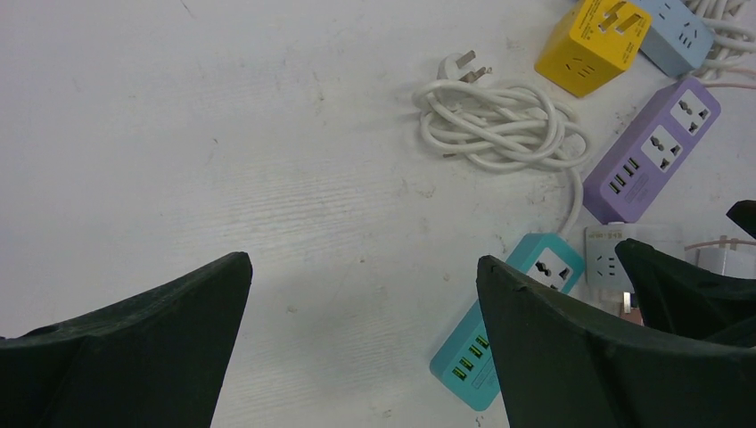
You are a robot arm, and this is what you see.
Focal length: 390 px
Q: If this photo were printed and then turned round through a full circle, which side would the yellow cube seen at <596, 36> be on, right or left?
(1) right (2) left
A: 1
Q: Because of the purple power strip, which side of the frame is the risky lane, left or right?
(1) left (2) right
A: 2
